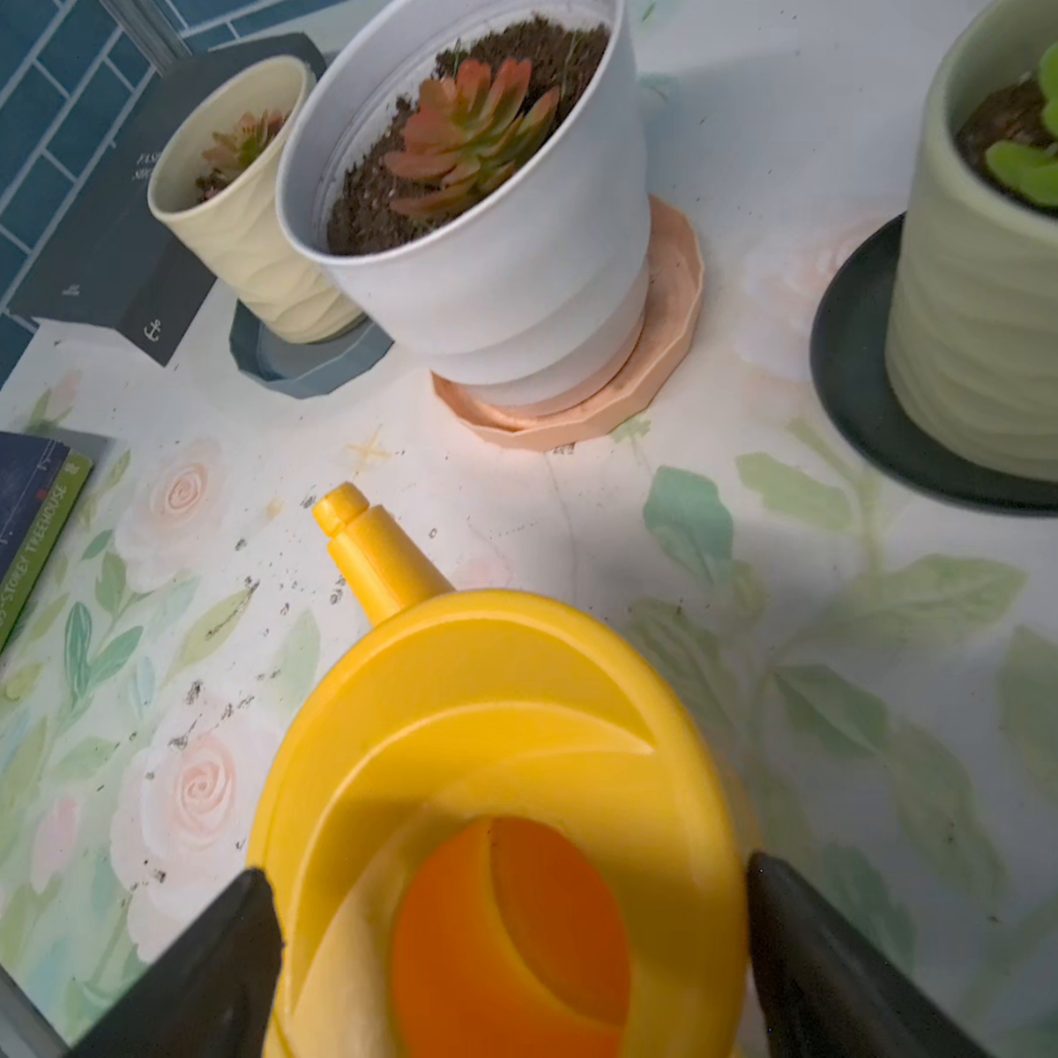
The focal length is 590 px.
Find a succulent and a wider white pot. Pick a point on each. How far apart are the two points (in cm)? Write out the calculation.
Succulent: pixel (473, 137), depth ≈ 20.6 cm
Wider white pot: pixel (514, 295), depth ≈ 19.5 cm
Offset across the image ≈ 5.7 cm
Depth offset = 20.6 - 19.5 = 1.1 cm
Distance = √(offset across the image² + depth offset²) = √(5.7² + 1.1²) = 5.8 cm
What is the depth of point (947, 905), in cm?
16.5
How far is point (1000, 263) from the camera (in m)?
0.139
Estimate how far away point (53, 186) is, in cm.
62.6
